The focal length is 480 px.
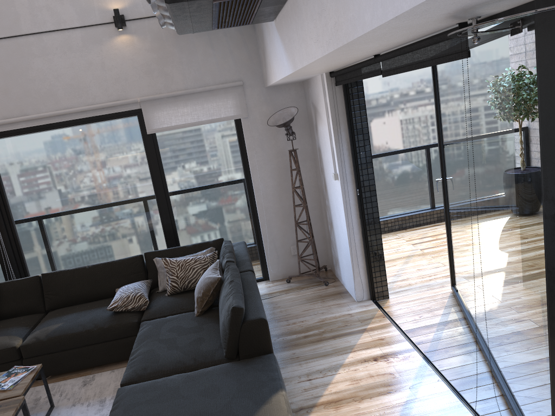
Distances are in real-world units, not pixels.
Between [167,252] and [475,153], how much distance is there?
2.93 meters

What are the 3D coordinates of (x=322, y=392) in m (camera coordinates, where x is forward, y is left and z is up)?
(3.14, -0.30, -1.16)

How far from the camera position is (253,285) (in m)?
3.61

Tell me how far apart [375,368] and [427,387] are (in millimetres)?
395

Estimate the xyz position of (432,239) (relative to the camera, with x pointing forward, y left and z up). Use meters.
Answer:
(5.89, -1.90, -0.30)

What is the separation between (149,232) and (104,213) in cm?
50

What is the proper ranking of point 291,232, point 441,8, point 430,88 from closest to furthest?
point 441,8 → point 291,232 → point 430,88

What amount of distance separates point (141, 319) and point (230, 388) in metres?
1.61

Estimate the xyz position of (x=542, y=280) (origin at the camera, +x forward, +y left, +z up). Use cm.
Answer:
(197, -109, -27)

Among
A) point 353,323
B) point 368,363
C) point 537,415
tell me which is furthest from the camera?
point 353,323

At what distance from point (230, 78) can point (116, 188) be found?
1.63 metres

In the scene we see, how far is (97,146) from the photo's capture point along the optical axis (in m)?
4.86

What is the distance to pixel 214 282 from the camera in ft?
12.2

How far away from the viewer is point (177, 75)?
4751mm

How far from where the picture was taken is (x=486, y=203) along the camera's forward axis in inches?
108

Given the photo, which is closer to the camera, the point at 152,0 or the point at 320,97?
the point at 152,0

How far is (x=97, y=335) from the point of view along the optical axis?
3899 millimetres

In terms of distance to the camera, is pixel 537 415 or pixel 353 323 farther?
pixel 353 323

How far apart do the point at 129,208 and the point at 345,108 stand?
2482mm

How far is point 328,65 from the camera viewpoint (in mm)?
3142

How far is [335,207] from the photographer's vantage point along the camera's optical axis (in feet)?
14.9

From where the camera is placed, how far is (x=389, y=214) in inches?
257

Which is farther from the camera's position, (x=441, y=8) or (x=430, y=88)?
(x=430, y=88)
